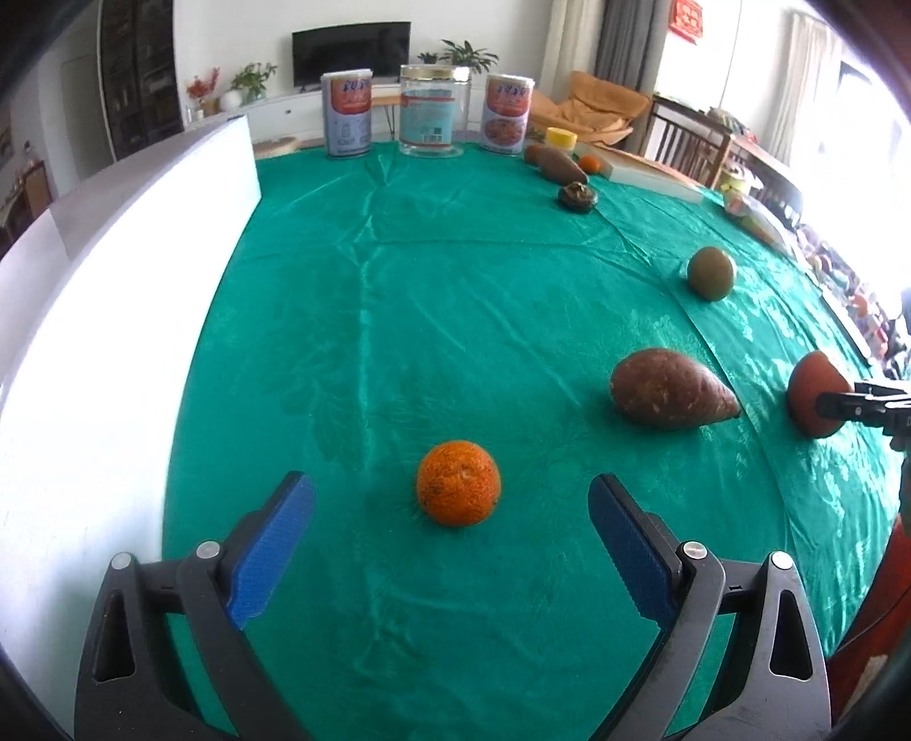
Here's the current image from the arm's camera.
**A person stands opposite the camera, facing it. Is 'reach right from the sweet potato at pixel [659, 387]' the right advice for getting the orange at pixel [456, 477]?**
Yes

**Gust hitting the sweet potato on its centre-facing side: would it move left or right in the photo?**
Right

